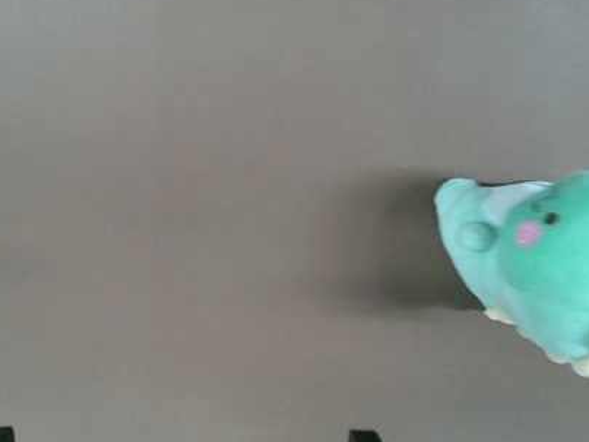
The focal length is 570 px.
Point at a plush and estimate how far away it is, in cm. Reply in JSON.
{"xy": [573, 261], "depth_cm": 34.0}
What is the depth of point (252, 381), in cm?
56.8
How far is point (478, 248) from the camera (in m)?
0.423
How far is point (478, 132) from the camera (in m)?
0.484
